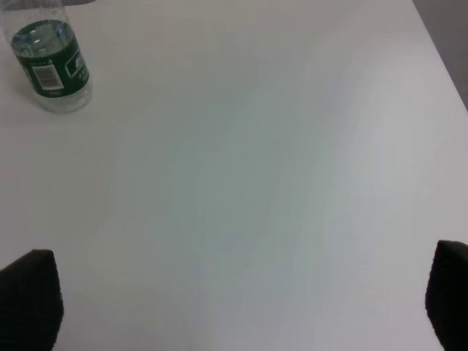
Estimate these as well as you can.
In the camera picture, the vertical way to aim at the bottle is up.
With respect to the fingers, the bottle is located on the left.
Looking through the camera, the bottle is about 403 mm away.
